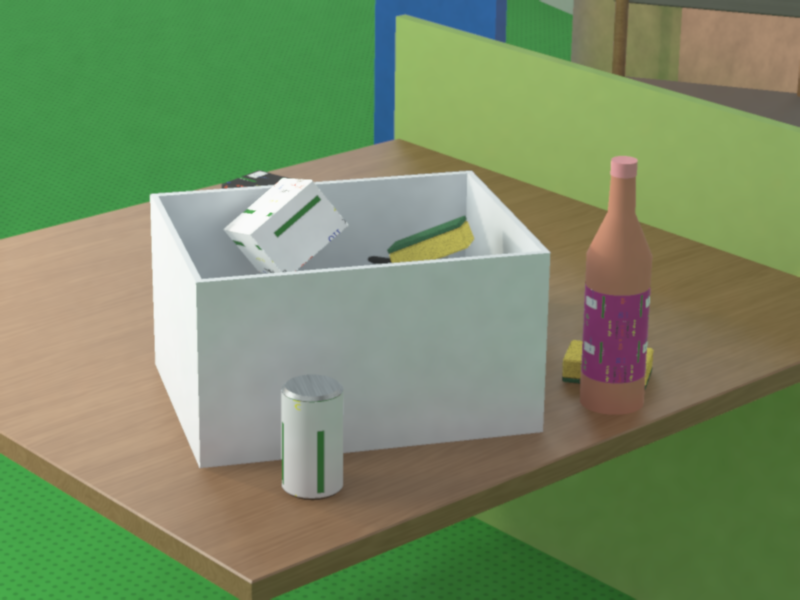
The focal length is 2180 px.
direct distance the can at (312, 437)–the sponge at (433, 242): 0.3 metres
viewer distance to the bottle at (616, 302): 2.5 metres
the bottle at (616, 302)–the spot at pixel (663, 304) distance: 0.4 metres
sensor-to-spot at pixel (663, 304) distance: 2.9 metres
sensor-to-sponge at (433, 242) distance: 2.5 metres
the can at (312, 437) distance from viewpoint: 2.3 metres
the spot at pixel (409, 374) depth value: 2.4 metres
